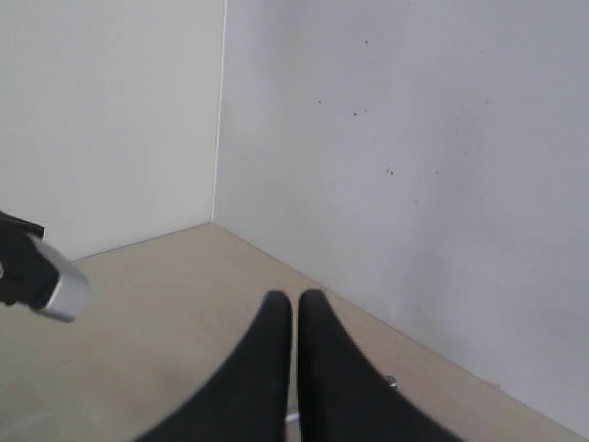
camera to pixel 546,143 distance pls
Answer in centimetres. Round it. 77
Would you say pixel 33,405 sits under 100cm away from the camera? Yes
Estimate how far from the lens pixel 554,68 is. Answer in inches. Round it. 29
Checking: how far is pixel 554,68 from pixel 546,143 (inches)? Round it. 4
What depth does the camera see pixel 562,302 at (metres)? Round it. 0.81
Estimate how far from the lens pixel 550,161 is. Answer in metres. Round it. 0.77
